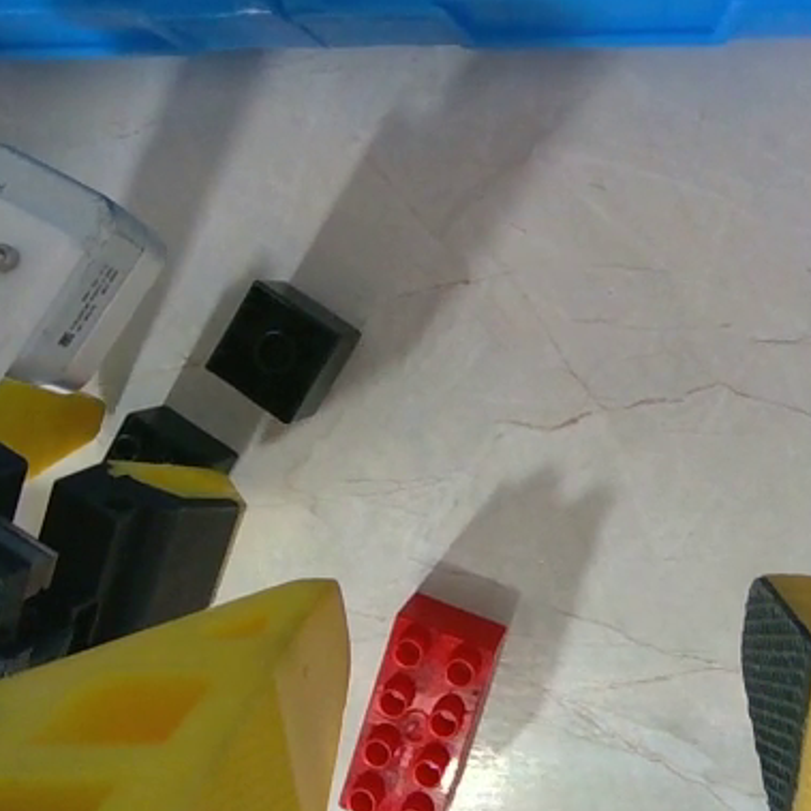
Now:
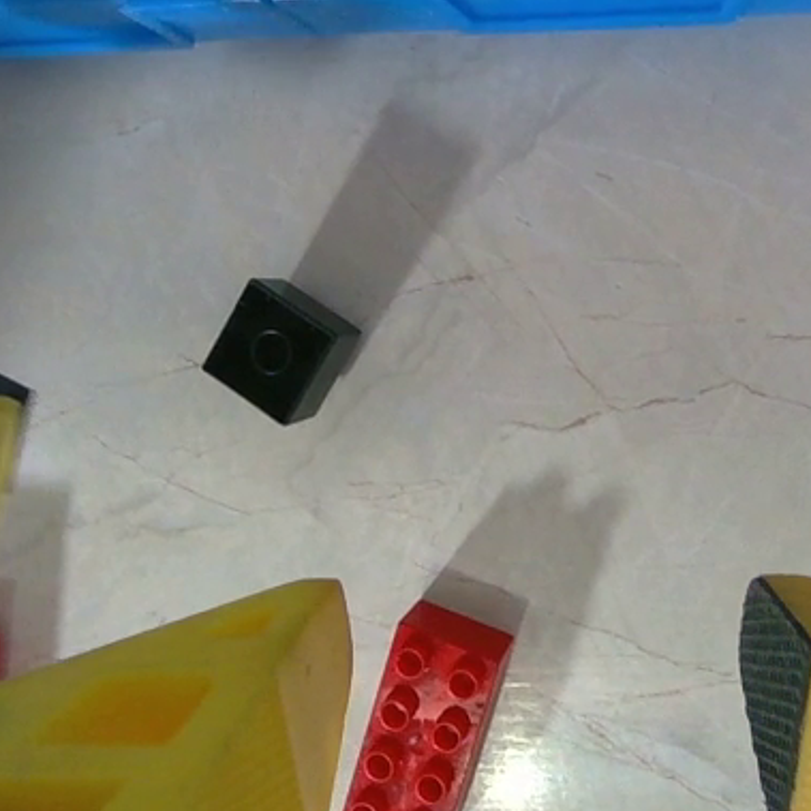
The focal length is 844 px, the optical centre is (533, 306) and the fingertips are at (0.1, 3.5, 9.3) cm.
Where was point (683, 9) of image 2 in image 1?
[677, 31]
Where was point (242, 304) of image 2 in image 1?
[247, 305]
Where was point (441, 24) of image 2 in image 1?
[447, 39]
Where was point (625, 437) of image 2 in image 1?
[615, 436]
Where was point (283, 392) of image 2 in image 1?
[285, 391]
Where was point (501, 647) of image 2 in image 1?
[495, 637]
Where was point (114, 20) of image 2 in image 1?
[124, 26]
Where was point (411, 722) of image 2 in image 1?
[409, 710]
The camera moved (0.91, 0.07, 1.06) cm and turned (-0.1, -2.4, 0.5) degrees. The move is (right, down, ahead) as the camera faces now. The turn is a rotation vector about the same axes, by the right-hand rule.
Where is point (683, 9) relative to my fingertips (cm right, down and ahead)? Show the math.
Same point in image 1: (677, 31)
Lens distortion: small
Corrected for the turn = (677, 31) rotated by (0.1, 2.4, -0.5) degrees = (711, 26)
Parallax in x = 711 - 683 = 28 px
Pixels from centre = 711 - 533 = 178 px
Depth = (focal length · move right - pixels from centre · move ahead) / parallax = (844 · 0.91 - 178 · 1.06) / 28 = (768.04 - 188.68) / 28 = 579.36 / 28 = 20.7 cm
Right of the camera = (x - centre x) · depth / focal length = (683 - 533) · 20.7 / 844 = 3.7 cm
Down from the camera = (y - centre y) · depth / focal length = (9 - 306) · 20.7 / 844 = -7.3 cm
From the fingertips = (right, down, depth) - fingertips = (3.7, -7.3, 20.7) - (0.1, 3.5, 9.3) = (3.6, -10.8, 11.4) cm
If I closed now, would that point be between the fingertips? no
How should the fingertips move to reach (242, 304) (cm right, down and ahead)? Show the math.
Same point in image 1: (247, 305)
Lens distortion: small
Corrected for the turn = (247, 305) rotated by (0.1, 2.4, -0.5) degrees = (286, 306)
Parallax in x = 286 - 242 = 44 px
Pixels from centre = 286 - 533 = -247 px
Depth = (focal length · move right - pixels from centre · move ahead) / parallax = (844 · 0.91 - (-247) · 1.06) / 44 = (768.04 - (-261.82)) / 44 = 1029.86 / 44 = 23.4 cm
Right of the camera = (x - centre x) · depth / focal length = (242 - 533) · 23.4 / 844 = -8.1 cm
Down from the camera = (y - centre y) · depth / focal length = (304 - 306) · 23.4 / 844 = -0.1 cm
From the fingertips = (right, down, depth) - fingertips = (-8.1, -0.1, 23.4) - (0.1, 3.5, 9.3) = (-8.2, -3.6, 14.1) cm
If I closed now, would that point be between the fingertips? no
